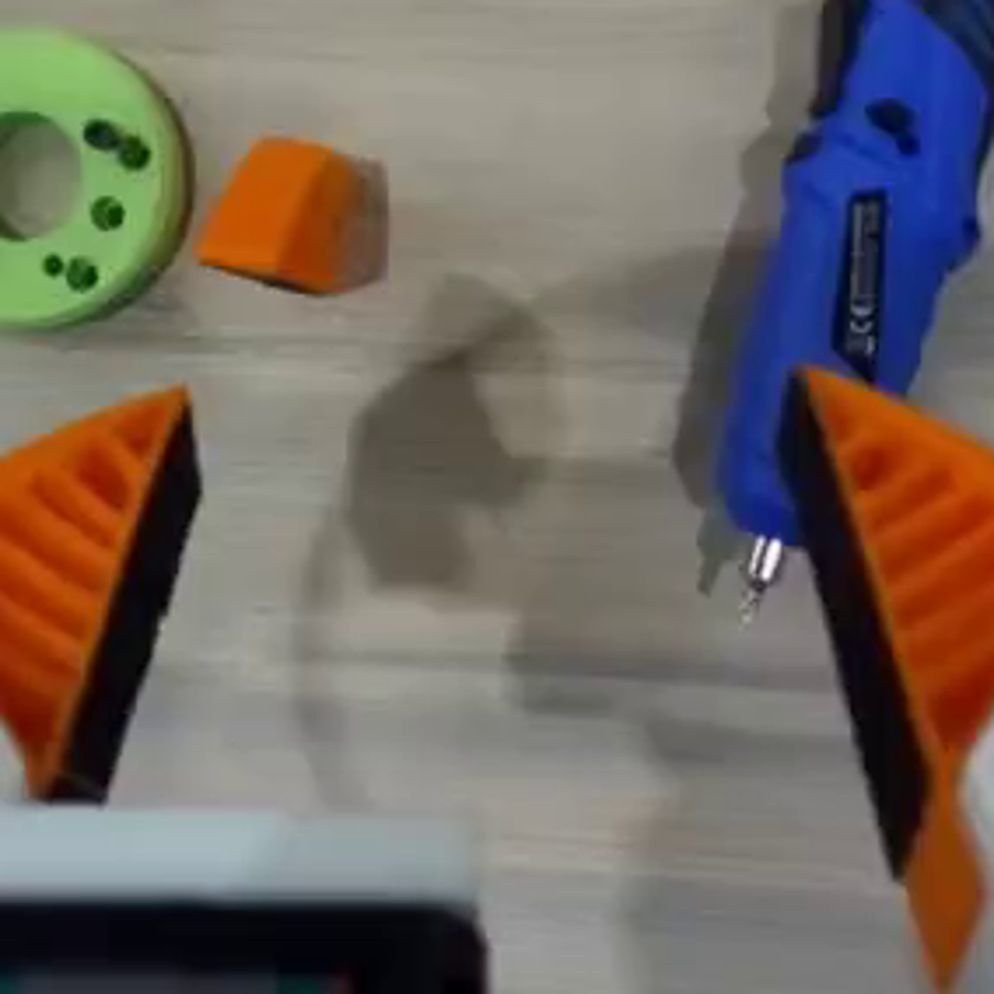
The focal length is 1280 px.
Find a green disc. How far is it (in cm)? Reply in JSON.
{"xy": [5, 82], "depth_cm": 37.3}
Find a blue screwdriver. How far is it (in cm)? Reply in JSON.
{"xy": [922, 33], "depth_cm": 33.9}
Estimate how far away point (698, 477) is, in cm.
37.8
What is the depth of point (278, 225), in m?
0.304
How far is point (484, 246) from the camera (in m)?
0.383
